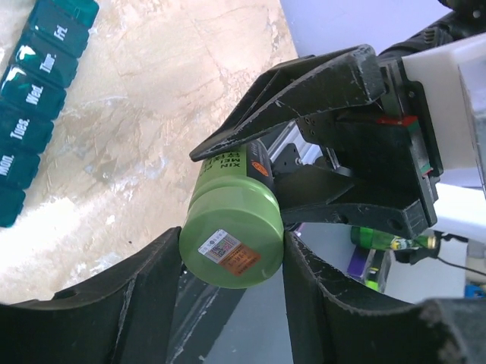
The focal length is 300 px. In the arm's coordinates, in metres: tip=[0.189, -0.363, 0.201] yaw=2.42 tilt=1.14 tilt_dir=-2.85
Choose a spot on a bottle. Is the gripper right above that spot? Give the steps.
Bottle: at (231, 234)
Spot straight below the gripper: (231, 233)
Offset right in the image ≈ -0.012 m
Offset up in the image ≈ 0.001 m
Image right, in the arm's axes = (cos(yaw), sin(yaw)) = (cos(2.42), sin(2.42)) = (-0.751, 0.661)
Image up, in the arm's axes = (-sin(yaw), cos(yaw)) = (-0.661, -0.751)
Move = offset right × image right + offset up × image up = -0.012 × (-0.751, 0.661) + 0.001 × (-0.661, -0.751) = (0.008, -0.009) m
New position = tip + move = (0.189, -0.363) + (0.008, -0.009) = (0.197, -0.372) m
Length of the move = √(0.008² + (-0.009)²) = 0.012 m
Lined up (within 0.02 m)? 0.012 < 0.02, so yes
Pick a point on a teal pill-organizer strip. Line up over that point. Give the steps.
Teal pill-organizer strip: at (41, 70)
Spot straight below the gripper: (231, 233)
Offset right in the image ≈ -0.042 m
Offset up in the image ≈ 0.115 m
Image right, in the arm's axes = (cos(yaw), sin(yaw)) = (cos(2.42), sin(2.42)) = (-0.751, 0.661)
Image up, in the arm's axes = (-sin(yaw), cos(yaw)) = (-0.661, -0.751)
Move = offset right × image right + offset up × image up = -0.042 × (-0.751, 0.661) + 0.115 × (-0.661, -0.751) = (-0.044, -0.114) m
New position = tip + move = (0.189, -0.363) + (-0.044, -0.114) = (0.145, -0.477) m
Length of the move = √((-0.044)² + (-0.114)²) = 0.122 m
Already lined up (within 0.02 m)? 0.122 ≥ 0.02, so no
